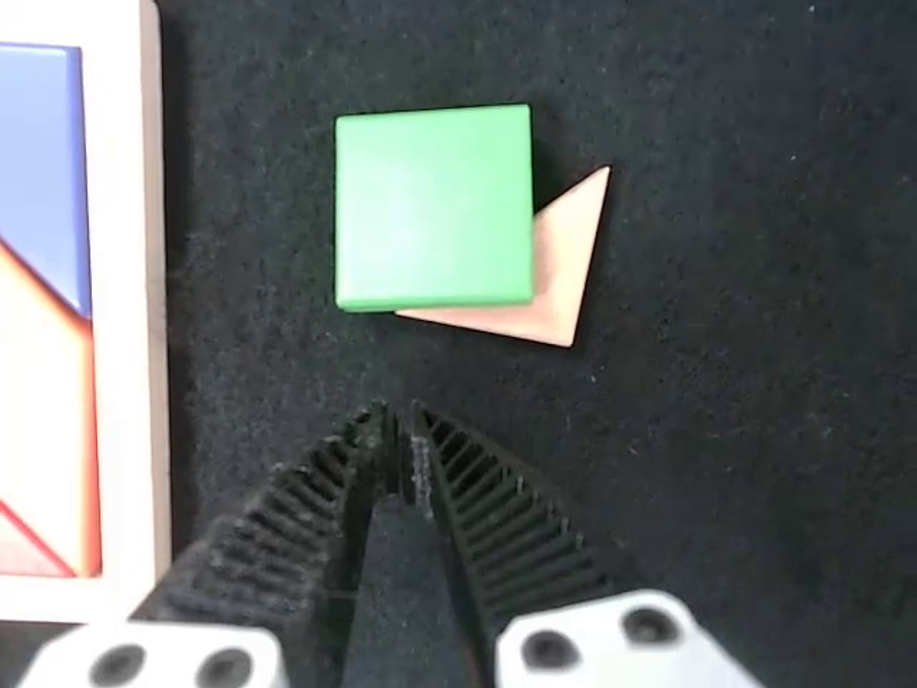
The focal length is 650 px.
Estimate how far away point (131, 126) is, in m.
0.120
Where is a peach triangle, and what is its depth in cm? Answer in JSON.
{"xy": [568, 222], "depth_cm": 12.1}
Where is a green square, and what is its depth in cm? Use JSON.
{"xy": [434, 182], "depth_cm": 11.4}
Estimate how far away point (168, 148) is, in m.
0.124
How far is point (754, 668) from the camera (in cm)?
14.6
